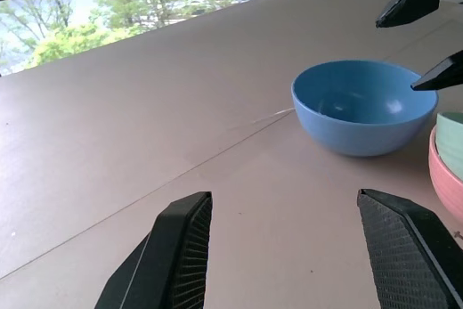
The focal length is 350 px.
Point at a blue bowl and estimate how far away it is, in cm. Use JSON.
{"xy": [359, 107], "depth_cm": 39.2}
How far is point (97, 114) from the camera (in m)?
0.428
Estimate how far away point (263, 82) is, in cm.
46.7
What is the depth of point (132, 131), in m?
0.394
